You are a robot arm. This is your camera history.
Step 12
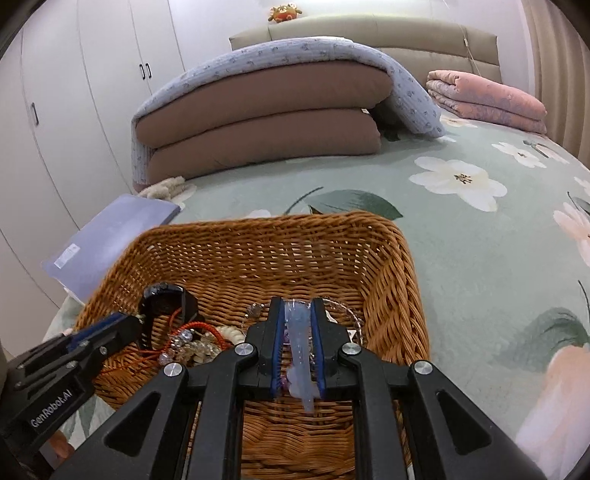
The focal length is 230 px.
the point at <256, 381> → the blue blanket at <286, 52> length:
51.3 cm
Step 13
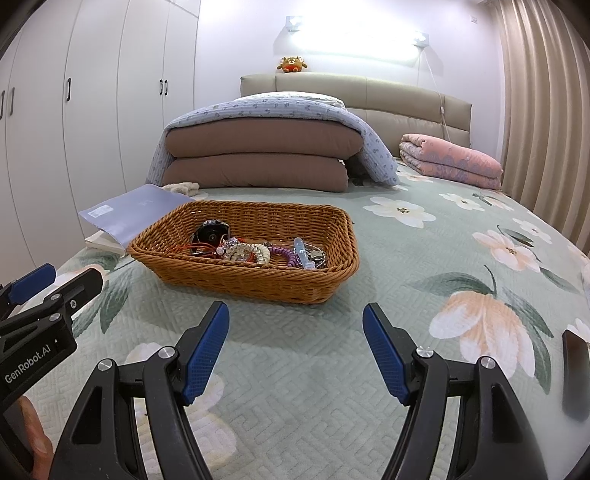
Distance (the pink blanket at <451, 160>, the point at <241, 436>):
136.8 cm
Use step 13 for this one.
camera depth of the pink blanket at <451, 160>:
100.2 cm
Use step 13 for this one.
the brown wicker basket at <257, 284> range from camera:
24.1 cm
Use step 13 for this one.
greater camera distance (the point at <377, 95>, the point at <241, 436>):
the point at <377, 95>
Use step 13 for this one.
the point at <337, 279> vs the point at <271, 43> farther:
the point at <271, 43>
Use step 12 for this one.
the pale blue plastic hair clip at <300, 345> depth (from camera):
10.4 cm
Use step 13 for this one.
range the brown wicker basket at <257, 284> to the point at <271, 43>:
203.8 cm
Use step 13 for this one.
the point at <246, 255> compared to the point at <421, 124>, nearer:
the point at <246, 255>
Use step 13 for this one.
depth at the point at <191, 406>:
14.3 cm
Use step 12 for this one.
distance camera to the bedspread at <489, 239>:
21.0 cm
